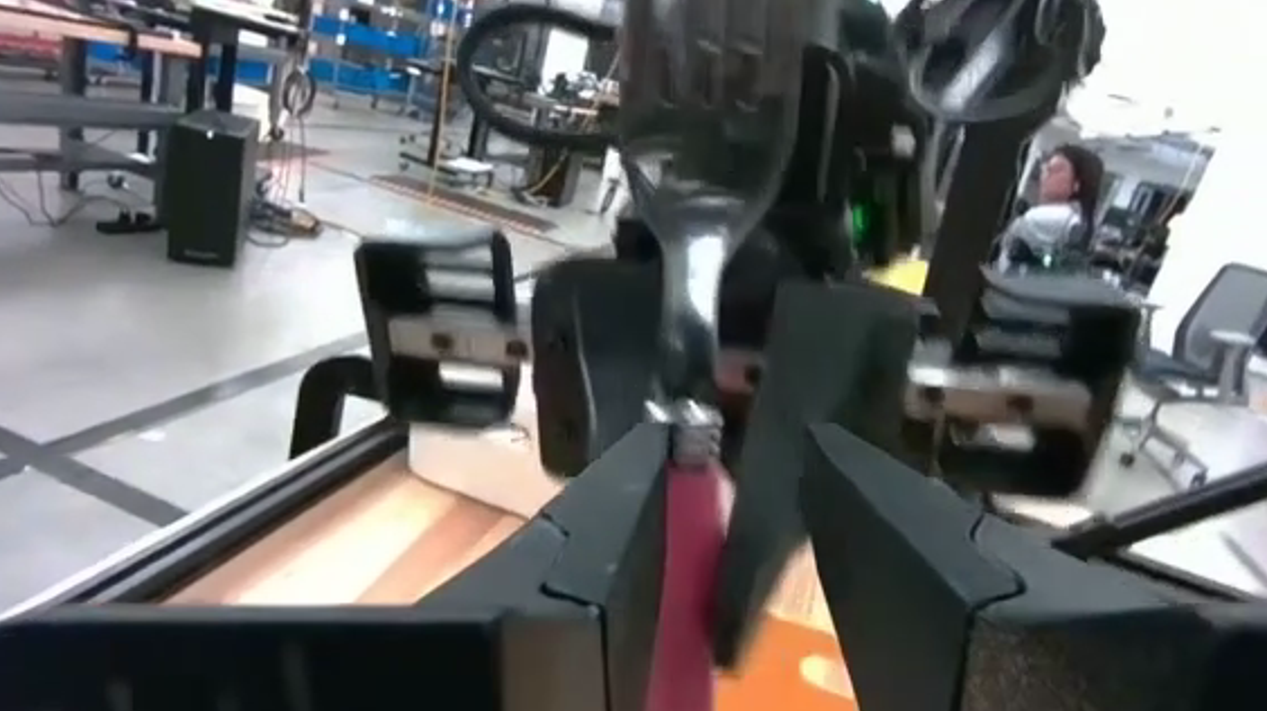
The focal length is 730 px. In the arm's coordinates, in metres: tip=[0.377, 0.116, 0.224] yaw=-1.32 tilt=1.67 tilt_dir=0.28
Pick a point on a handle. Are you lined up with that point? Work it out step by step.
Handle: at (694, 538)
Going straight down, the gripper lands at: (709, 571)
Error right in the image ≈ -0.003 m
Error up in the image ≈ 0.003 m
Image right, in the arm's axes = (cos(yaw), sin(yaw)) = (cos(-1.32), sin(-1.32)) = (0.248, -0.969)
Image up, in the arm's axes = (-sin(yaw), cos(yaw)) = (0.969, 0.248)
Move = error right × image right + error up × image up = -0.003 × (0.248, -0.969) + 0.003 × (0.969, 0.248) = (0.002, 0.004) m
Target = tip + move = (0.377, 0.116) + (0.002, 0.004) = (0.379, 0.120) m
Distance to move = √(0.002² + 0.004²) = 0.004 m
Lined up (within 0.02 m)? 0.004 < 0.02, so yes
